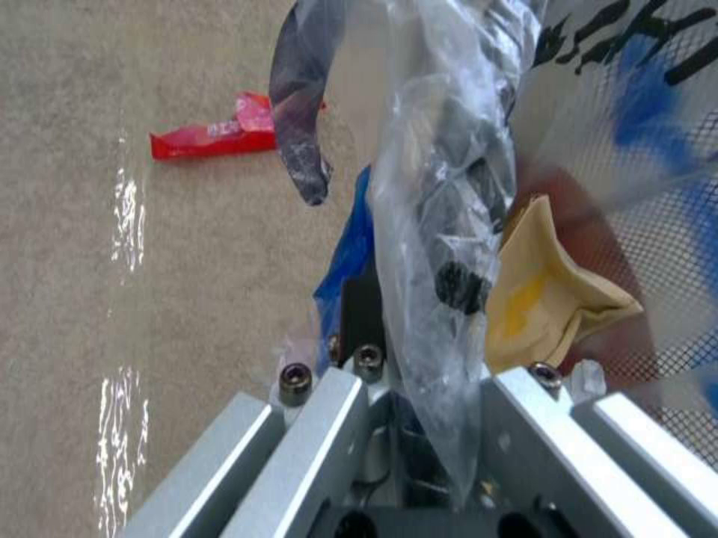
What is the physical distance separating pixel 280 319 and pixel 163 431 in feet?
0.505

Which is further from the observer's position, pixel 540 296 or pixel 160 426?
pixel 160 426

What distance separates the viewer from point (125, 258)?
42.2 centimetres

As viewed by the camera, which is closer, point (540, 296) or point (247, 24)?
point (540, 296)

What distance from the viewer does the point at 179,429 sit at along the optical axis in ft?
1.269

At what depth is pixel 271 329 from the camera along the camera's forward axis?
17.57 inches

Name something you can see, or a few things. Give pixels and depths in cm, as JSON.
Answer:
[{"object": "brown paper bag", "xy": [549, 288], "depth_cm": 19.4}]

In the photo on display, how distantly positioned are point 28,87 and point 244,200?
0.939ft

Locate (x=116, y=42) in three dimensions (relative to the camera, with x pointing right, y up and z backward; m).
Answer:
(-0.346, 0.244, -0.518)

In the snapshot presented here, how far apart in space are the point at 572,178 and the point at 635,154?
0.097ft

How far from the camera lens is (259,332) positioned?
0.440m

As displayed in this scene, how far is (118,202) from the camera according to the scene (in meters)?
0.441

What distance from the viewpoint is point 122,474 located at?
36.0cm

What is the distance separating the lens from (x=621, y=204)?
0.194m

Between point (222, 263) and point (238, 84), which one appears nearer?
point (222, 263)

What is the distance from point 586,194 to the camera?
20.2cm

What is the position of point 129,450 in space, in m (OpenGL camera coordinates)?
(-0.233, -0.138, -0.367)

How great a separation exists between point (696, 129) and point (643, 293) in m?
0.068
